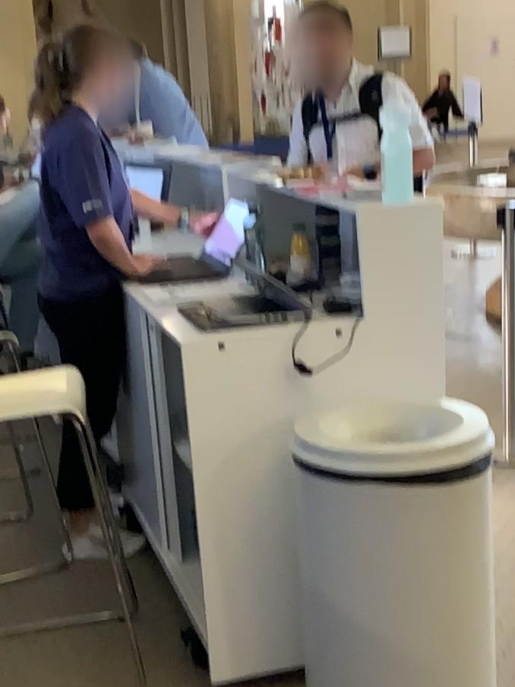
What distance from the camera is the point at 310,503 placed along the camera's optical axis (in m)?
2.63

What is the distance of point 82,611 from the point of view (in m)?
3.52

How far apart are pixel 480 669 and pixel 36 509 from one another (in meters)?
2.04

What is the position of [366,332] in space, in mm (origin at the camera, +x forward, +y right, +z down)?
(3011, 273, -28)

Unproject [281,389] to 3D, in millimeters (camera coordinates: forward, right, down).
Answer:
(2953, 59, 112)

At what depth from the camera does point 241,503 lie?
2.94 meters

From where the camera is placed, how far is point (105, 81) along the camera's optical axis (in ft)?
11.9

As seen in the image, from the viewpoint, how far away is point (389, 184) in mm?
3015

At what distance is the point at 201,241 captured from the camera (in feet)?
12.0

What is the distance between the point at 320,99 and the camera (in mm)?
4137

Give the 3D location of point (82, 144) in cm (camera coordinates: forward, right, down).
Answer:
(348, -50, -57)

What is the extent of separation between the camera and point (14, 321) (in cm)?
445

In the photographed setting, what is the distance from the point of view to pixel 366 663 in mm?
2612
